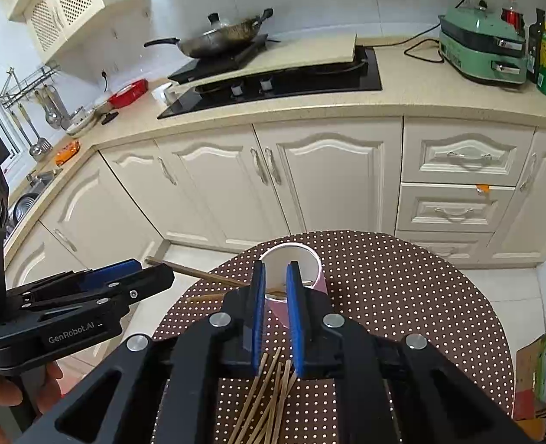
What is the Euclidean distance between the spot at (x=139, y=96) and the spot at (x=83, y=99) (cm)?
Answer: Roughly 50.7 cm in a straight line.
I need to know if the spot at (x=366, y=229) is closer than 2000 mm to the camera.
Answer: Yes
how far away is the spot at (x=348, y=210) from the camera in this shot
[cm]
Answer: About 86.7 cm from the camera.
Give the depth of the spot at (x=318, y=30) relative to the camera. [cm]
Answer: The depth is 88.7 cm.
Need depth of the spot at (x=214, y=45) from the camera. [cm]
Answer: 72.8 cm or so.
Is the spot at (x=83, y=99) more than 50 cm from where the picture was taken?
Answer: Yes
